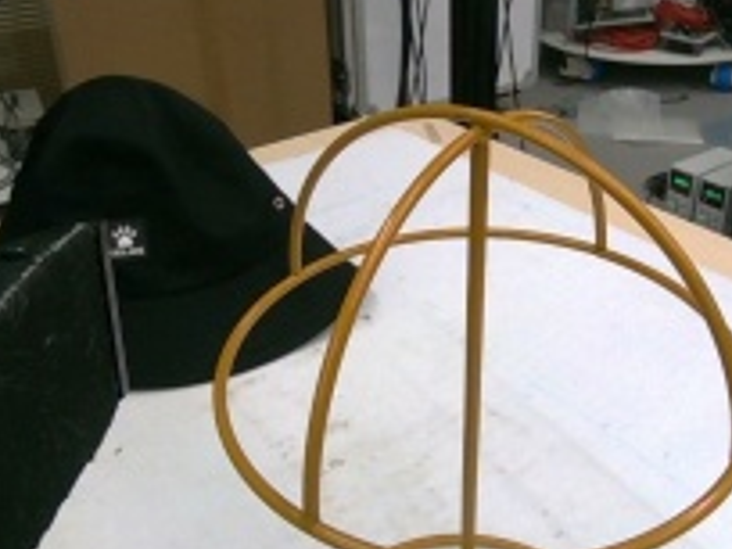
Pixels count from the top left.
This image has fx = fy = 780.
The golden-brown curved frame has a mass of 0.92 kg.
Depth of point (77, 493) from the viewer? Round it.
17 inches.
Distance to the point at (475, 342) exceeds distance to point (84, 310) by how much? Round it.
6 inches.
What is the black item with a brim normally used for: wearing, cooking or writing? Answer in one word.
Wearing
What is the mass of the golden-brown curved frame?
The golden-brown curved frame has a mass of 0.92 kg.
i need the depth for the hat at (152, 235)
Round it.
22 inches.
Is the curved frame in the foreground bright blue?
No, the curved frame is a golden-brown colour.
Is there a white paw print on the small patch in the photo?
Yes, the small patch has a white paw print on it.
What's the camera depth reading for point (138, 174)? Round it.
21 inches.
